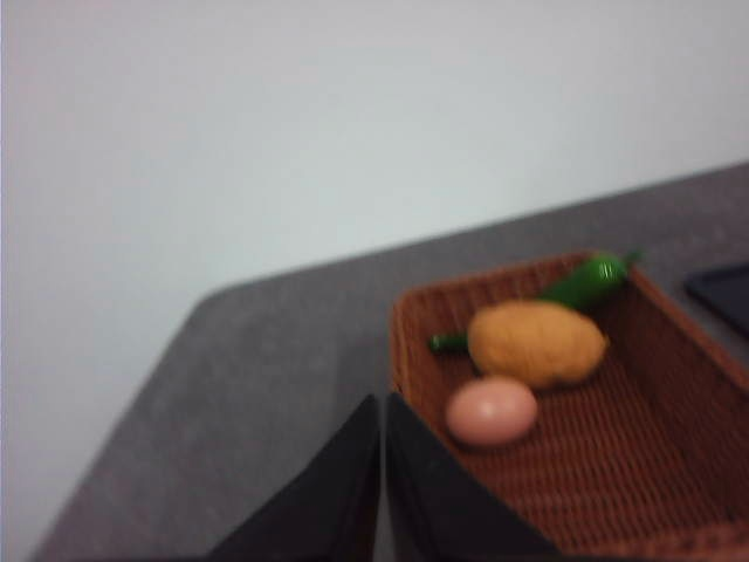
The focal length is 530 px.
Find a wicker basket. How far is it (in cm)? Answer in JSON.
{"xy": [630, 467], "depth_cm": 31.4}
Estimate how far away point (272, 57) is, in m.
0.66
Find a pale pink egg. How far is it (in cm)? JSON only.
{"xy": [493, 410], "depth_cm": 33.2}
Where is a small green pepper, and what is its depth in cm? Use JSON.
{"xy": [599, 275], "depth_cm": 40.4}
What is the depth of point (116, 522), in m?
0.39
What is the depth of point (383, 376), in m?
0.47
